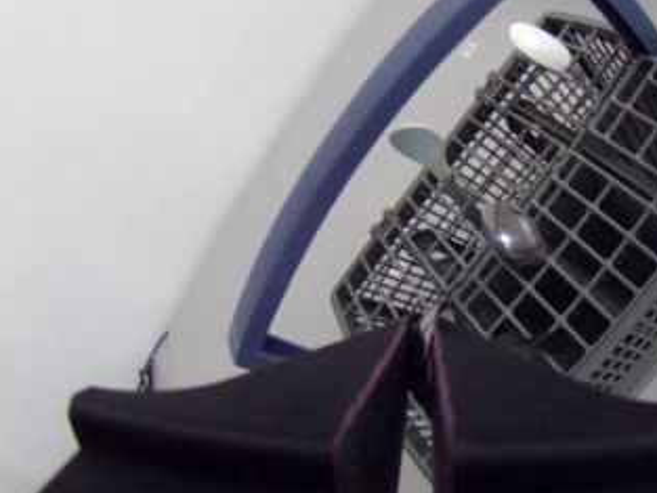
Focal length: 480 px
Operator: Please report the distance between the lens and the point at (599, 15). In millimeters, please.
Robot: Approximately 321 millimeters
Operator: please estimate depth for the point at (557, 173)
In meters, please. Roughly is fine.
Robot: Approximately 0.18 meters
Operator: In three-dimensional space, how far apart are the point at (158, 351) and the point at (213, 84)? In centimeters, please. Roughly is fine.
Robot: Approximately 53 centimeters
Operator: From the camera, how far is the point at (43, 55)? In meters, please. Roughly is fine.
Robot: Approximately 0.55 meters
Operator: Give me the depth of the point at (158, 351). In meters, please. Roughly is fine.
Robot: Approximately 0.90 meters
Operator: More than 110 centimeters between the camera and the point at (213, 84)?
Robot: No
